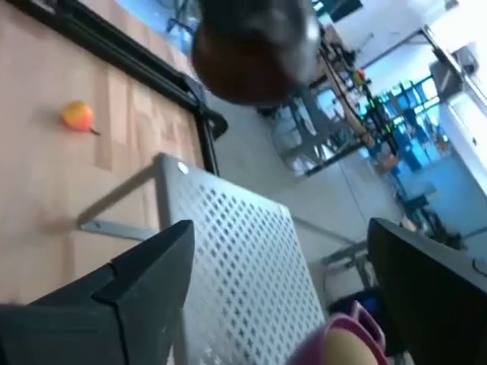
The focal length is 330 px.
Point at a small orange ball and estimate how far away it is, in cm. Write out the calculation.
Location: (78, 116)
Edges: (78, 100), (78, 130)
Size in the image = 130 - 100 = 30 px
True size ≈ 3.4 cm
Depth = focal length × true size / size in the image = 330 × 3.4 / 30 = 37.4 cm
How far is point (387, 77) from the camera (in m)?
4.160
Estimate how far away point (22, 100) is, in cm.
35.5
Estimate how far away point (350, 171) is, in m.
5.016
